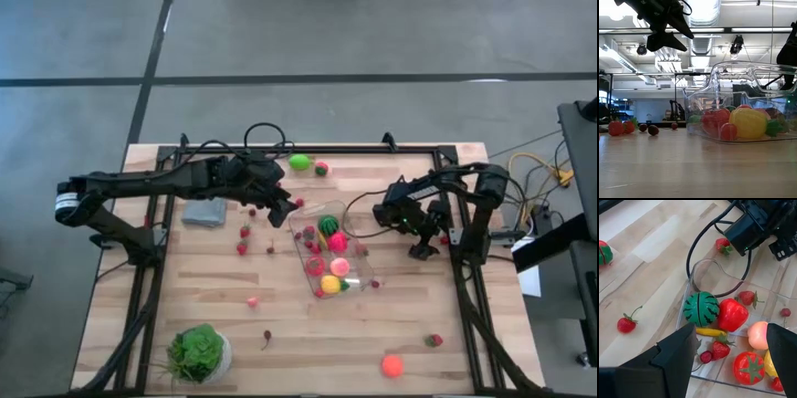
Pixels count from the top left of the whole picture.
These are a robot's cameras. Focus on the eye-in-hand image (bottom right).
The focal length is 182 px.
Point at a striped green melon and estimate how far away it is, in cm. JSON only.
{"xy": [700, 307], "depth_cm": 28.8}
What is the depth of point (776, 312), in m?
0.422
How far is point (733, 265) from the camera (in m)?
0.435
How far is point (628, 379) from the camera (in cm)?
3.9
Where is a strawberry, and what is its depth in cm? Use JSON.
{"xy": [747, 298], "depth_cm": 38.4}
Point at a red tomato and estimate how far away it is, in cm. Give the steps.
Position in the image: (749, 367)
Opposite edges: (733, 369), (763, 366)
Apparent size = √((763 − 733)² + (369 − 366)²) = 30 px
Real size ≈ 4.9 cm
Distance = focal length × real size ÷ apparent size = 182 × 4.9 ÷ 30 = 29.7 cm
